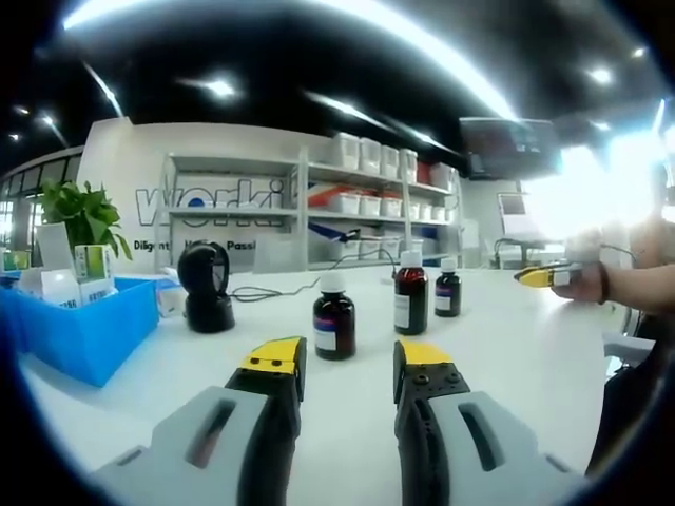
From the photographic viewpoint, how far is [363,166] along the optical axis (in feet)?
8.151

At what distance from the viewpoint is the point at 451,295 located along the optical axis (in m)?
0.337

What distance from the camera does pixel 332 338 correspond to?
22.7 cm

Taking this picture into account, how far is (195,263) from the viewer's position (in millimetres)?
254

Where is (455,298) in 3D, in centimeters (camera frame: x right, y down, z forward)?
(18.7, 7.4, 33.7)

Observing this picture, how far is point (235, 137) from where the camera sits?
7.331 ft

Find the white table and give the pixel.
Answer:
(527, 358)

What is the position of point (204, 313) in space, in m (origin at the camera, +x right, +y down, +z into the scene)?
(-0.201, 0.085, 0.269)

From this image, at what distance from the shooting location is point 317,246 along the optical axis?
240.7 cm

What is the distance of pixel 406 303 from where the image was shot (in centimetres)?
28.4

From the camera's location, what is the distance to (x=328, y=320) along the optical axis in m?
0.228
